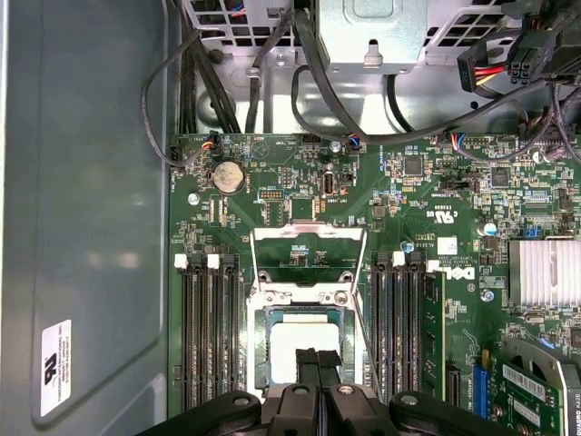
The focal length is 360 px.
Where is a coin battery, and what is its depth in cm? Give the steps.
Pixel: (228, 177)
Edge pixels: (217, 165), (239, 188)
Size in the image = sqrt((239 - 217)^2 + (188 - 165)^2) = 32 px
Physical size ≈ 2.1 cm
Distance = focal length * physical size / size in the image = 360 * 2.1 / 32 = 23.6 cm
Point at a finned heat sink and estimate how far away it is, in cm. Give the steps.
Pixel: (545, 271)
Edge pixels: (550, 241), (550, 305)
Size in the image = 305 - 241 = 64 px
Physical size ≈ 4.1 cm
Distance = focal length * physical size / size in the image = 360 * 4.1 / 64 = 23.1 cm
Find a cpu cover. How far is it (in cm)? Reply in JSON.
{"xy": [309, 232], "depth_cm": 23.6}
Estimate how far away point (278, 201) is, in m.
0.24
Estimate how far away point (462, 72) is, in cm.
20.6
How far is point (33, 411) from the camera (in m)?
0.12
